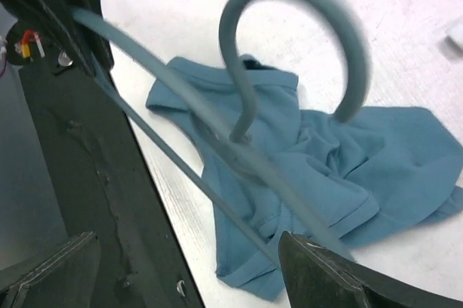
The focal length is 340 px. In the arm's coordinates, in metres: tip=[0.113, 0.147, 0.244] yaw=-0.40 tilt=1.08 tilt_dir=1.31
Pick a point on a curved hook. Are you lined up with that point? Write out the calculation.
Curved hook: at (325, 3)
Going straight down, the gripper lands at: (240, 252)
Gap right in the picture: about 0.055 m
Gap up in the picture: about 0.057 m
Picture right, in the arm's axes = (cos(yaw), sin(yaw)) = (cos(-0.40), sin(-0.40)) = (0.921, -0.389)
Picture up, in the arm's axes = (-sin(yaw), cos(yaw)) = (0.389, 0.921)
Move = gap right * picture right + gap up * picture up = 0.055 * (0.921, -0.389) + 0.057 * (0.389, 0.921) = (0.073, 0.031) m
New position = tip + move = (0.113, 0.147) + (0.073, 0.031) = (0.186, 0.178) m
Distance to move = sqrt(0.073^2 + 0.031^2) = 0.079 m
Lined up (within 0.02 m)? 0.079 >= 0.02, so no
